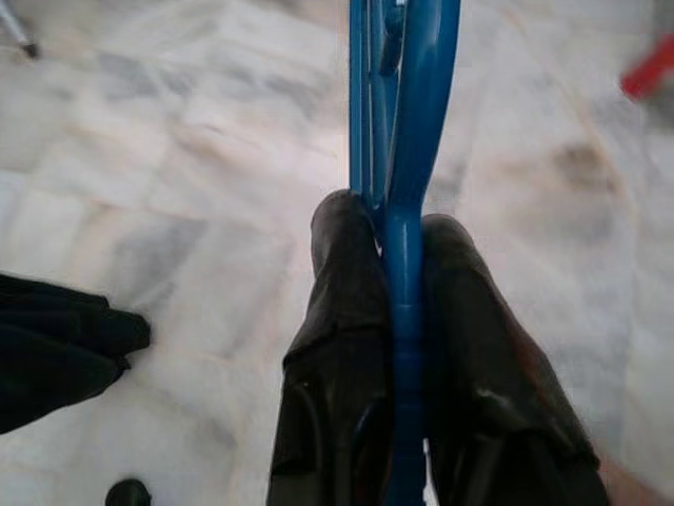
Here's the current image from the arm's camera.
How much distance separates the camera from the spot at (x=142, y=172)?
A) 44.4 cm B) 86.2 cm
B)
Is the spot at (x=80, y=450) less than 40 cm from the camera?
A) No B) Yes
A)
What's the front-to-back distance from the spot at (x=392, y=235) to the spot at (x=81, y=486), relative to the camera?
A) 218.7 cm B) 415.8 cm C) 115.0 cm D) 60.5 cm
D)
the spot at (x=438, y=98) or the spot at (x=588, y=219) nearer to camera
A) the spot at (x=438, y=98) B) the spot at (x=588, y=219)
A)
